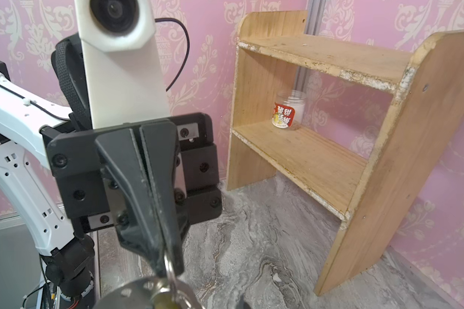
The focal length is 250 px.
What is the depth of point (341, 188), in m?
0.500
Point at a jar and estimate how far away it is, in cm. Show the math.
Location: (288, 110)
Endpoints: (274, 106), (304, 111)
Size in the image = sqrt((304 - 274)**2 + (111 - 106)**2) = 30 px
Physical size ~ 8.0 cm
Distance from the camera = focal length * physical size / size in the image = 250 * 8.0 / 30 = 66.7 cm
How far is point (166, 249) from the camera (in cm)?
8.9
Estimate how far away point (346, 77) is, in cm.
38.4
